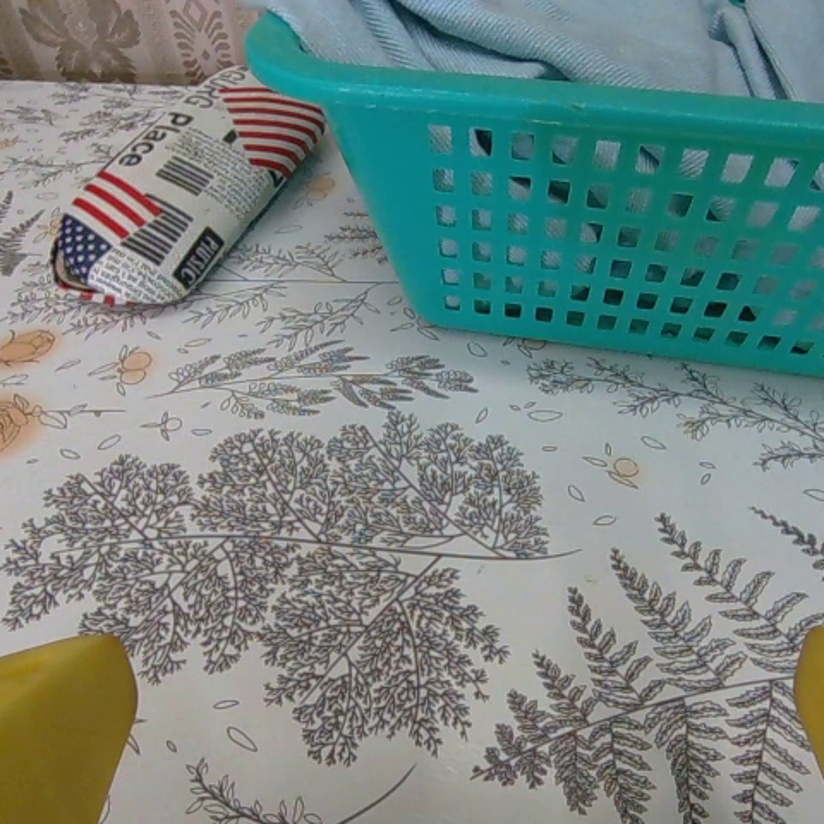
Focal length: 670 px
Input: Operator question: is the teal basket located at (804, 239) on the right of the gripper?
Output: Yes.
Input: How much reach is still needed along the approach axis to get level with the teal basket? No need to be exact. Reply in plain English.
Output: Still 105 mm.
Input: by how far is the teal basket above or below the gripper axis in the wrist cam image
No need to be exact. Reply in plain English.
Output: A correction of 39 mm up.
